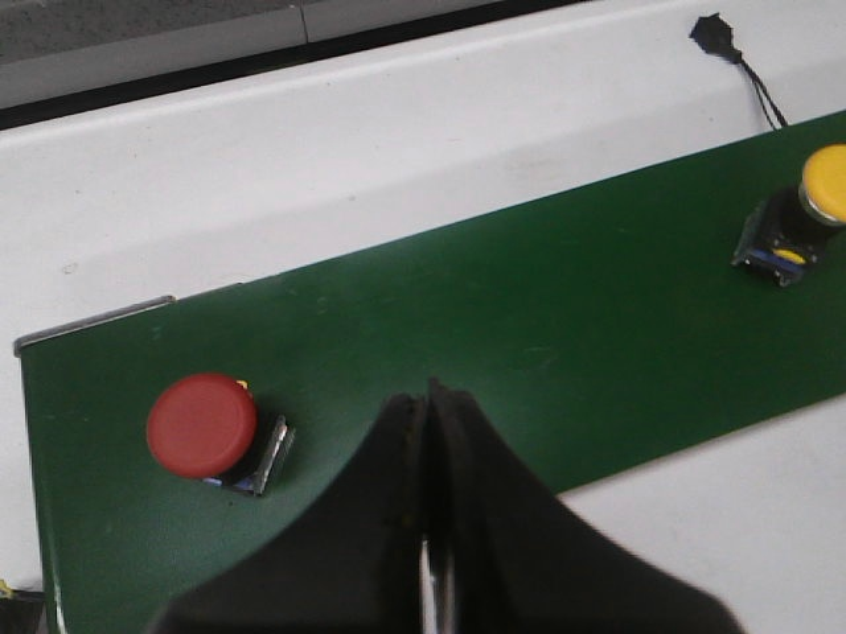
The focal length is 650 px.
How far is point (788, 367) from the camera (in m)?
0.321
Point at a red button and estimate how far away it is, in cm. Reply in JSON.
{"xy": [201, 423], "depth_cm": 25.7}
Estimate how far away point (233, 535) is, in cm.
29.0
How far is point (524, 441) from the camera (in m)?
0.307
